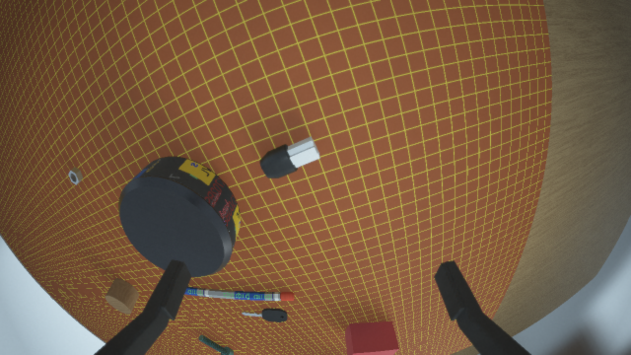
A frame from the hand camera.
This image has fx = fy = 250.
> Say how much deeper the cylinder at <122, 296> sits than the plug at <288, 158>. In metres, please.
0.065
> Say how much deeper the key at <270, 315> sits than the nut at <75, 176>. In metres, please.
0.094
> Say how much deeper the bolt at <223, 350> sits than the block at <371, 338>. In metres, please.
0.042
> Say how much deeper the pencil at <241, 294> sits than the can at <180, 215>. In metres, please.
0.084
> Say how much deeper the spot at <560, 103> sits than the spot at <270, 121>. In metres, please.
0.655
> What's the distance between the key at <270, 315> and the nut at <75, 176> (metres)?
0.235
